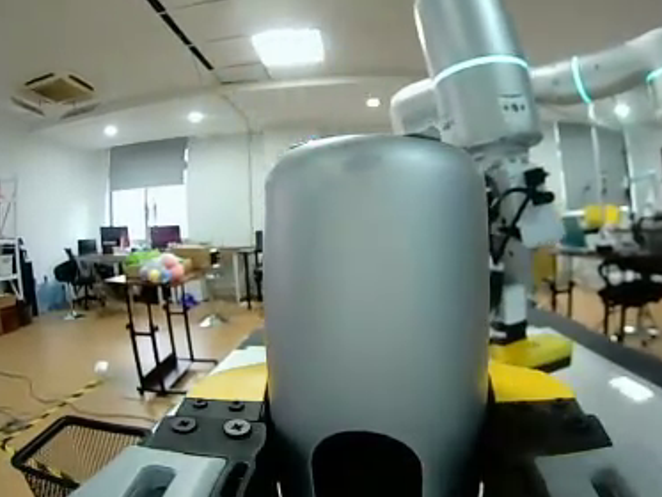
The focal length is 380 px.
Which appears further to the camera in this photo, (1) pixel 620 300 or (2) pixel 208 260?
(2) pixel 208 260

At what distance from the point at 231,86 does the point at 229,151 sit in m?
1.399

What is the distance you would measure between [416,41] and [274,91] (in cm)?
172.0

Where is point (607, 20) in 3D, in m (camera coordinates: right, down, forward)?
(2.352, -1.946, 2.137)

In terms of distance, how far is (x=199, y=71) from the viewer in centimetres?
343.2

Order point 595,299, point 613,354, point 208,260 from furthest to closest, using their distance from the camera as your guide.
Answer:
point 595,299
point 208,260
point 613,354

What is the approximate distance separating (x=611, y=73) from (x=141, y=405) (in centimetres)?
255.9

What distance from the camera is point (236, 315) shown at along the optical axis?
4383 mm

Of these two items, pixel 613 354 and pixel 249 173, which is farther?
pixel 249 173

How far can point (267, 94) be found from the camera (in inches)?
158.82

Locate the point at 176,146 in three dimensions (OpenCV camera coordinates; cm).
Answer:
(-229.2, -140.8, 502.4)

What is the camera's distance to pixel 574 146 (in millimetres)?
4206

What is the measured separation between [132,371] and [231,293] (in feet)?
8.374

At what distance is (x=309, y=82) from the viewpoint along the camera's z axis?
3.793 m

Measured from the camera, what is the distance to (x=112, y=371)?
7.943 ft

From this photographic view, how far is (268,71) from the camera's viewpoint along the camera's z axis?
3.610 meters

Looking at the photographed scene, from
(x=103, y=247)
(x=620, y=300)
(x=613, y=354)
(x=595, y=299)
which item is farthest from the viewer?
(x=103, y=247)

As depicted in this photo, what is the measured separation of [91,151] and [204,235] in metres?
2.349

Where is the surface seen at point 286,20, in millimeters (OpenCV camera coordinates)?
(-416, -1806, 2613)

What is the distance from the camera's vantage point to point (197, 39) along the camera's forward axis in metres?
2.757

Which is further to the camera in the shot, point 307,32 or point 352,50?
point 352,50

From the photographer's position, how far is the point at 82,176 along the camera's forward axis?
4.727 metres

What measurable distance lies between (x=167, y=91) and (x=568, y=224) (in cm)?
424.0
